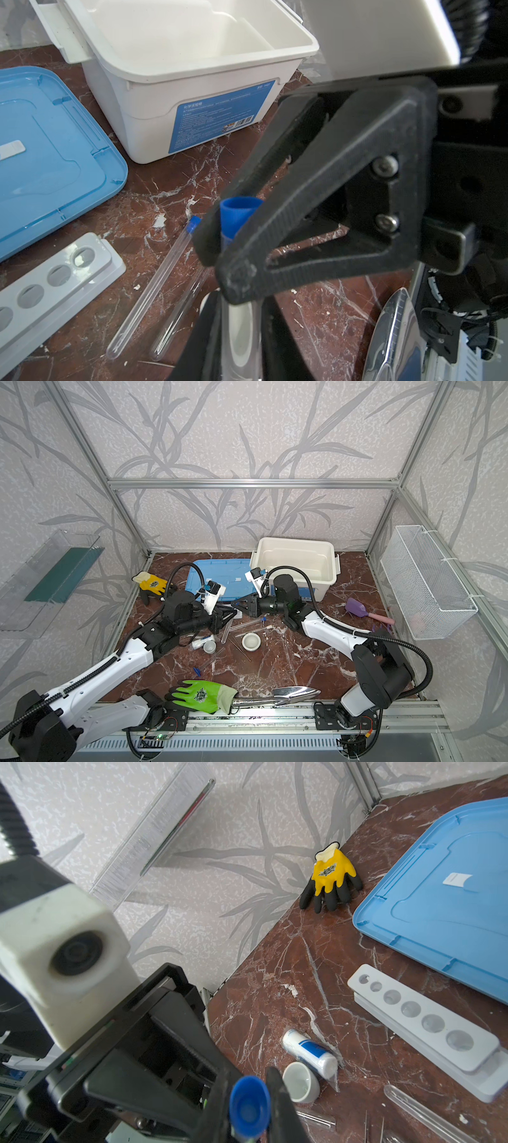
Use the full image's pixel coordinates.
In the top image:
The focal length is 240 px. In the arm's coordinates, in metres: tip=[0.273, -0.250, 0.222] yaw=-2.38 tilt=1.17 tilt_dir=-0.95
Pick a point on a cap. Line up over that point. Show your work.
Cap: at (237, 212)
Where the gripper would land: (240, 306)
Gap right in the picture ≈ -0.012 m
Gap up in the picture ≈ 0.020 m
Picture right, in the arm's axes = (cos(yaw), sin(yaw)) = (cos(-2.38), sin(-2.38)) = (-0.724, -0.690)
Picture up, in the arm's axes = (-sin(yaw), cos(yaw)) = (0.690, -0.724)
Move = gap right * picture right + gap up * picture up = -0.012 * (-0.724, -0.690) + 0.020 * (0.690, -0.724) = (0.022, -0.006) m
Target = tip + move = (0.273, -0.250) + (0.022, -0.006) = (0.295, -0.256) m
Distance to move = sqrt(0.022^2 + (-0.006)^2) = 0.023 m
Lined up already (within 0.02 m)? 0.023 >= 0.02, so no
